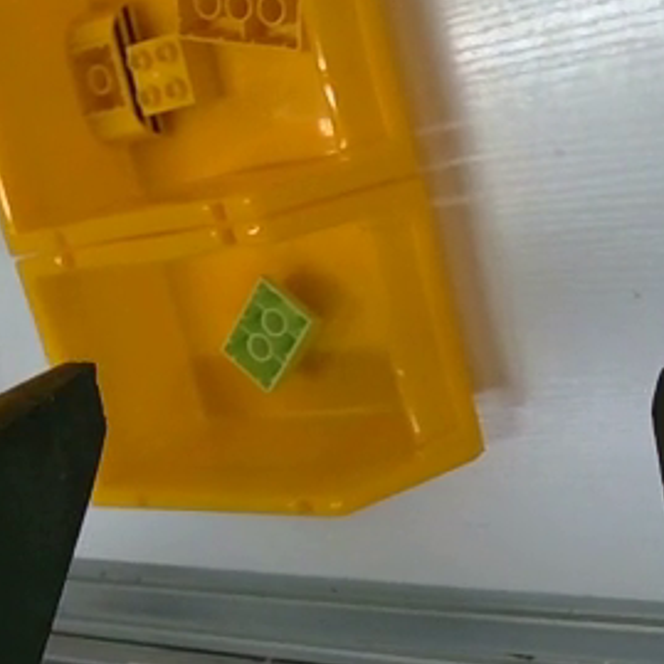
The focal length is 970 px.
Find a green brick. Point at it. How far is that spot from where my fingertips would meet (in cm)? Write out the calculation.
Where the fingertips would meet: at (373, 391), depth ≈ 14.9 cm
Green brick: at (272, 334), depth ≈ 43.9 cm
Forward = object depth - fingertip depth = 43.9 - 14.9 = 29.0 cm
Right of the fingertips ≈ -5.7 cm
Down from the fingertips ≈ 1.1 cm
Straight-line distance = sqrt(forward^2 + right^2 + down^2) = sqrt(29.0^2 + (-5.7)^2 + 1.1^2) = 29.6 cm
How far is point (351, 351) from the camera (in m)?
0.446
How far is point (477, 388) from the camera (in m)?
0.424
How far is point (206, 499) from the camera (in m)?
0.407
